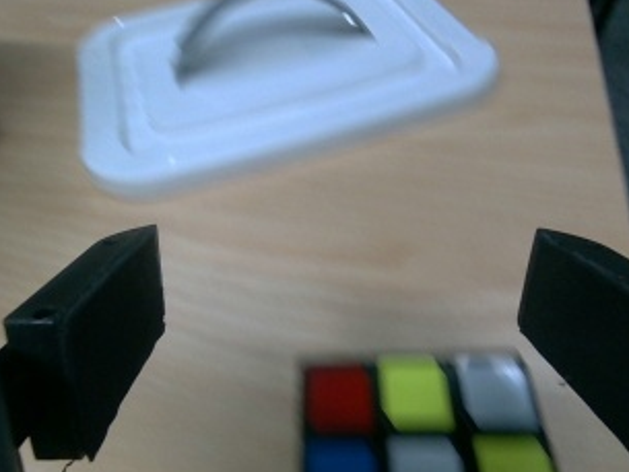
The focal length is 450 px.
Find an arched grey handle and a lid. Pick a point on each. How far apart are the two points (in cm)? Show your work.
Arched grey handle: at (192, 40), depth ~ 25.8 cm
Lid: at (234, 81), depth ~ 26.6 cm
Gap across the image ~ 3.1 cm
Depth gap = 26.6 - 25.8 = 0.8 cm
Total distance = sqrt(gap across the image**2 + depth gap**2) = sqrt(3.1**2 + 0.8**2) = 3.2 cm
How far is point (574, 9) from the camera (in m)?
0.297
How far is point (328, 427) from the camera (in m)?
0.102
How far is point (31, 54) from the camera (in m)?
0.316
